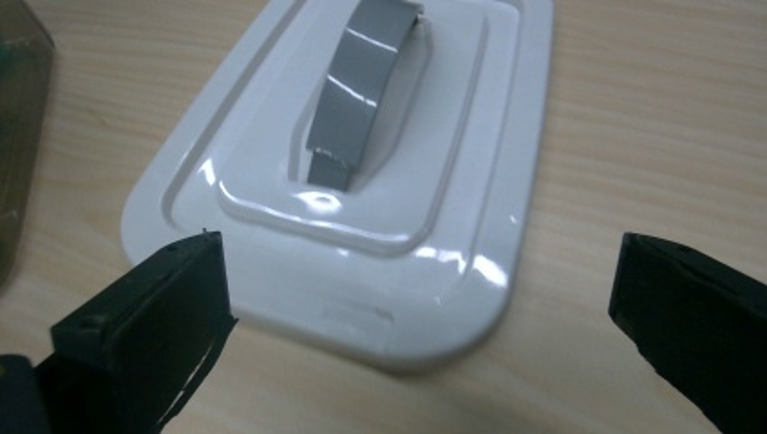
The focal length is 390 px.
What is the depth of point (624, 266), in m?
0.080
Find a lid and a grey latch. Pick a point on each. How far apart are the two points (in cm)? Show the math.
Lid: at (348, 154), depth: about 16.2 cm
Grey latch: at (382, 22), depth: about 17.7 cm
Offset in the image plane: about 6.4 cm
Depth offset = 17.7 - 16.2 = 1.5 cm
Straight-line distance = sqrt(offset in the image plane^2 + depth offset^2) = sqrt(6.4^2 + 1.5^2) = 6.6 cm
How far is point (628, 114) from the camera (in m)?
0.194
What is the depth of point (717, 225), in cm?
16.1
